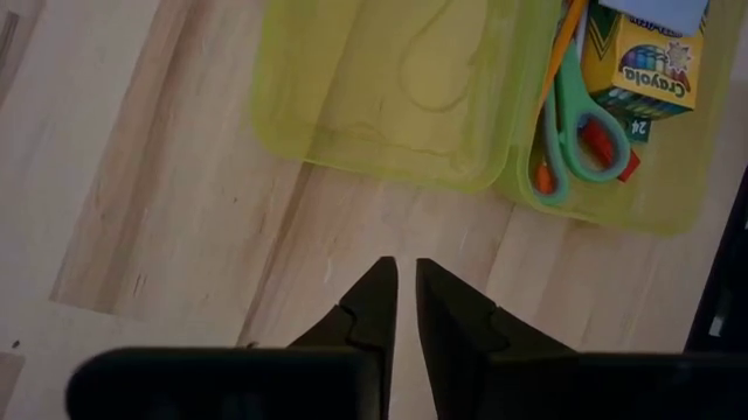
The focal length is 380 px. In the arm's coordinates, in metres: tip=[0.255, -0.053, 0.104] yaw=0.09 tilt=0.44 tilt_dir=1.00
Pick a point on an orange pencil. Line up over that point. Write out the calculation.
Orange pencil: pixel (561, 47)
Where the gripper would land: (341, 246)
Error right in the picture ≈ 0.127 m
Error up in the picture ≈ 0.117 m
Picture right, in the arm's axes = (cos(yaw), sin(yaw)) = (cos(0.09), sin(0.09)) = (0.996, 0.090)
Picture up, in the arm's axes = (-sin(yaw), cos(yaw)) = (-0.090, 0.996)
Move = error right × picture right + error up × picture up = 0.127 × (0.996, 0.090) + 0.117 × (-0.090, 0.996) = (0.116, 0.128) m
Target = tip + move = (0.255, -0.053) + (0.116, 0.128) = (0.371, 0.075) m
Distance to move = √(0.116² + 0.128²) = 0.173 m
Lined up already (within 0.02 m)? 0.173 ≥ 0.02, so no
